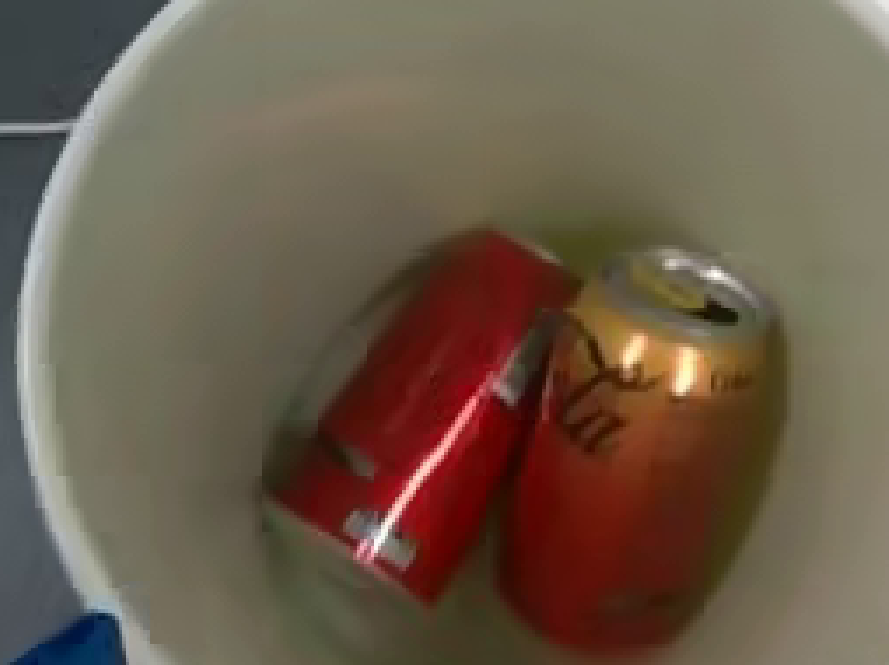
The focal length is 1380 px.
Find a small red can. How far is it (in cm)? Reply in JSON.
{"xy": [428, 428], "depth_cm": 43.9}
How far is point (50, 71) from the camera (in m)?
1.323
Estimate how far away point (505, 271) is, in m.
0.459
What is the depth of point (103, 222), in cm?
29.1
